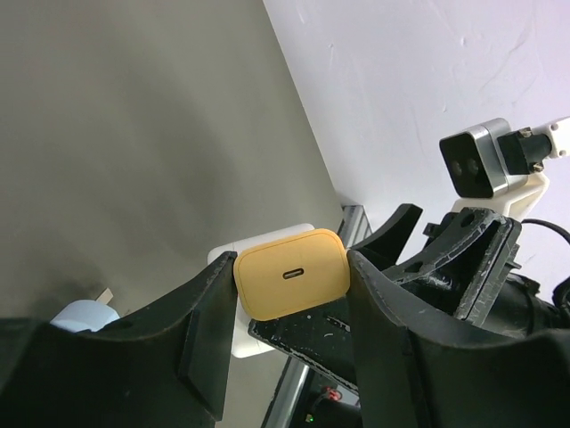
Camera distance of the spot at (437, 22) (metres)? 0.337
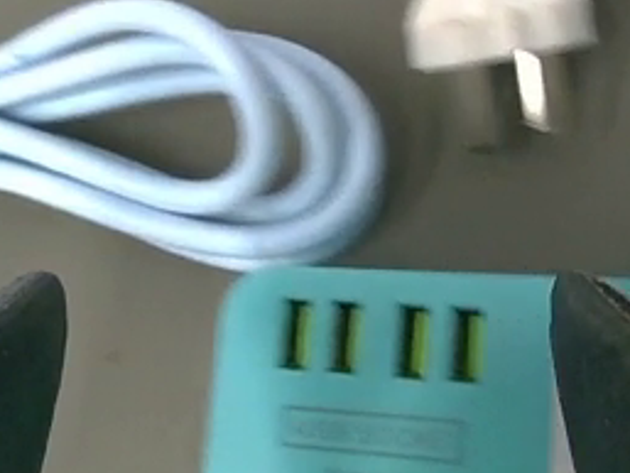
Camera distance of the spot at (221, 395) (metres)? 0.177
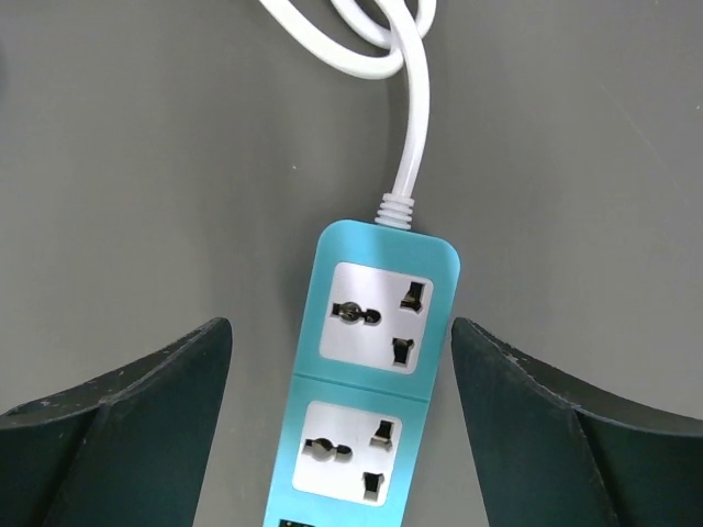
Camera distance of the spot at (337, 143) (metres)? 0.174
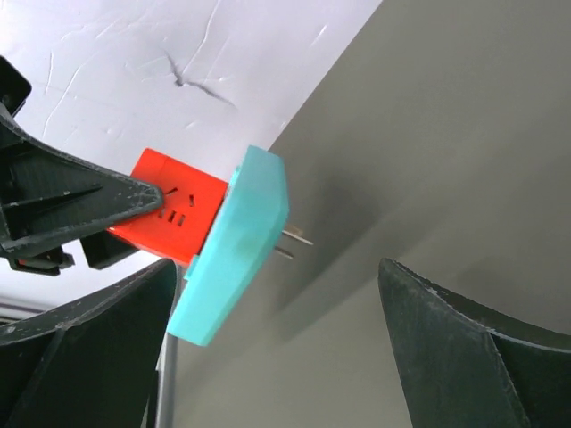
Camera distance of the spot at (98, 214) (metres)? 0.201
